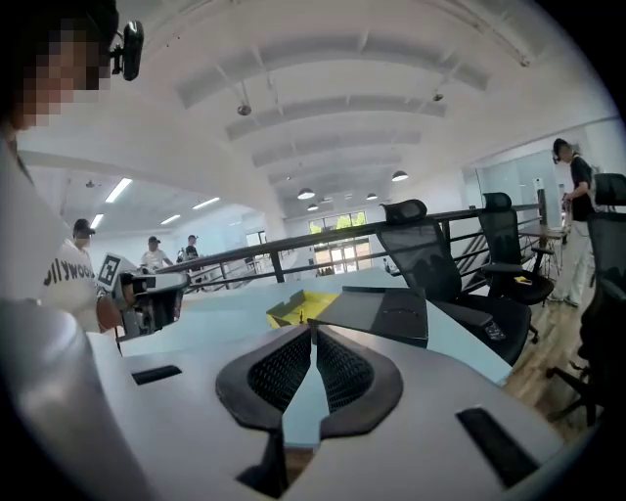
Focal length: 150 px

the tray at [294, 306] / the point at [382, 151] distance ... 18.7 ft.
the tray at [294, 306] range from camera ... 1.8 ft.
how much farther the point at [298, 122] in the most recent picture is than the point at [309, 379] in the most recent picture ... 8.7 ft.
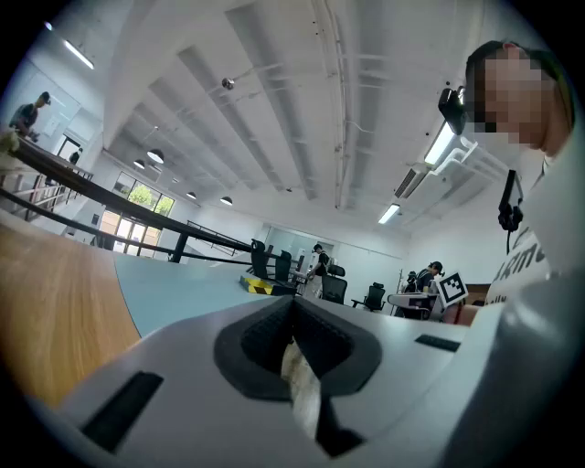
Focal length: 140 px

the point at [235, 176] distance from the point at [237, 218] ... 6.2 ft.
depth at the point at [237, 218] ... 20.0 ft.
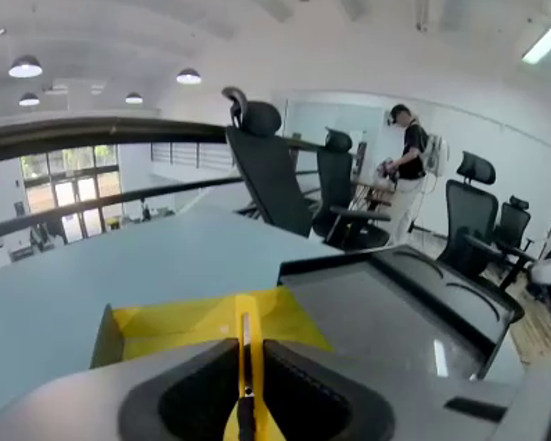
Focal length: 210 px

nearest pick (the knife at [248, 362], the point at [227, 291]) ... The knife at [248, 362].
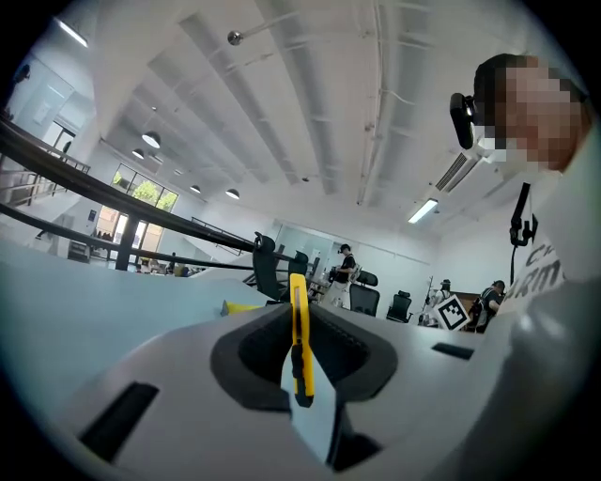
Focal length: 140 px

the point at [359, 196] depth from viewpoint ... 13.8 ft.
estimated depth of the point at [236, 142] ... 12.5 ft.
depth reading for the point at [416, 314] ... 10.2 ft.
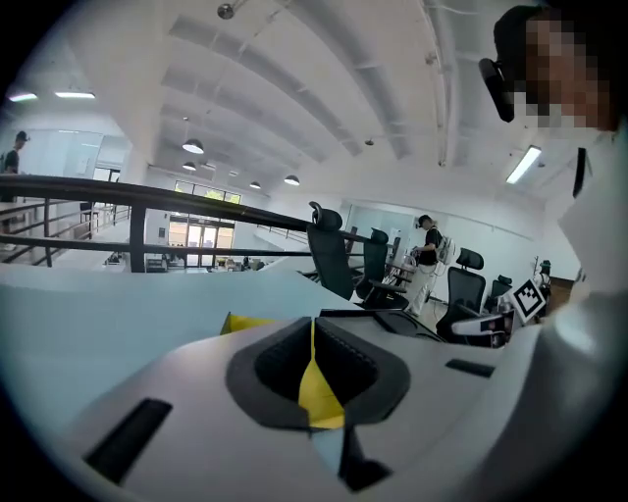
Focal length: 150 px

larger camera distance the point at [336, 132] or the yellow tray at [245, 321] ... The point at [336, 132].
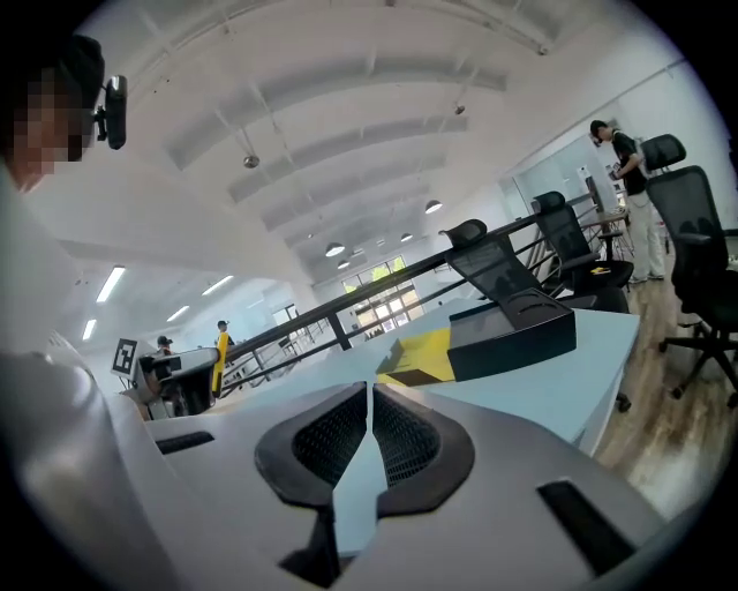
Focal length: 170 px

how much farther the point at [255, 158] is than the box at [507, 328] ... 3.9 ft.
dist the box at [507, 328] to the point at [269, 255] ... 16.1 ft.
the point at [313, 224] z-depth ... 15.9 ft.
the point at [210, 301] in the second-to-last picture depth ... 1.1 ft.
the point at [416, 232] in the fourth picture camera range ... 12.8 ft.
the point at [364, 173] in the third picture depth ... 13.1 ft.
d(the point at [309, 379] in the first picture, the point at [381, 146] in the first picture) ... 18.6 ft.
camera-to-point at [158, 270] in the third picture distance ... 1.0 ft.
